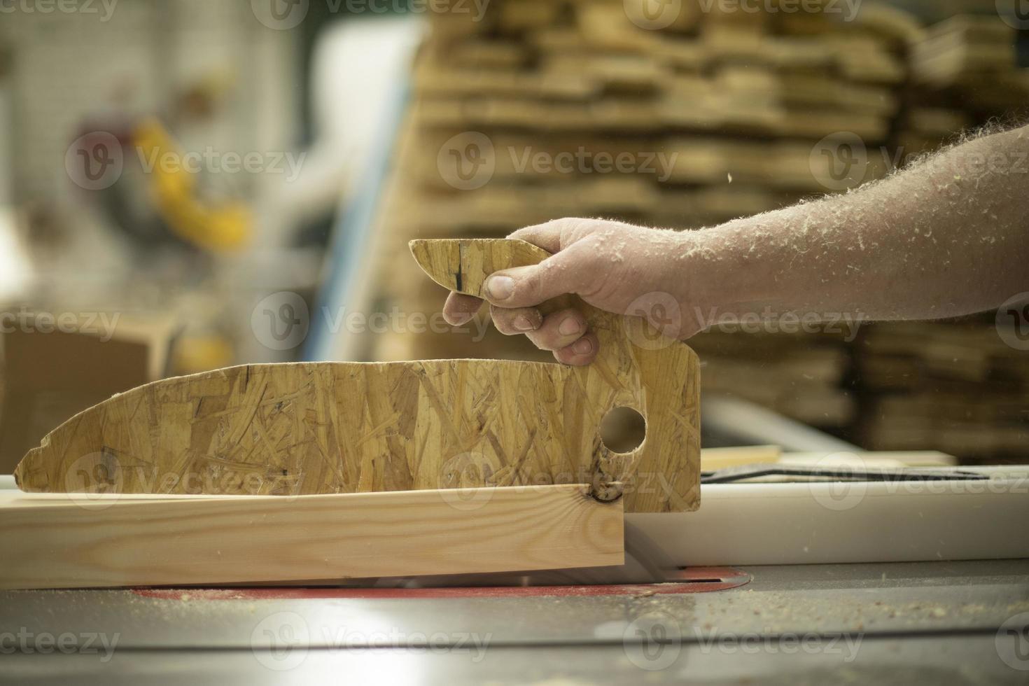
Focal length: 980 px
The wooden push stick at (x=400, y=420) is approximately 13.0 cm in width.
From one end to the other, the wooden push stick at (x=400, y=420) is roughly 36.0 cm.
Relative to the camera, the wooden push stick at (x=400, y=420) sits at a depth of 52.9 cm.
